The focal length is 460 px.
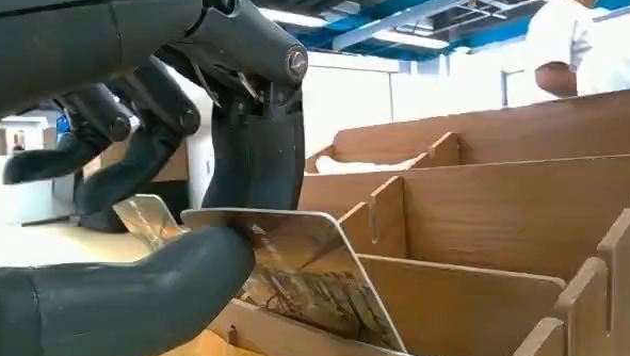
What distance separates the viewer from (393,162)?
0.899 feet

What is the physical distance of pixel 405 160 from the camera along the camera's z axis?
266 millimetres

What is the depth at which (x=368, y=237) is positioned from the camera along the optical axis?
20.1cm

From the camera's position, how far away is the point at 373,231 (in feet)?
0.663

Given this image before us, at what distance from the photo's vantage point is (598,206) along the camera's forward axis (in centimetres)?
15.7
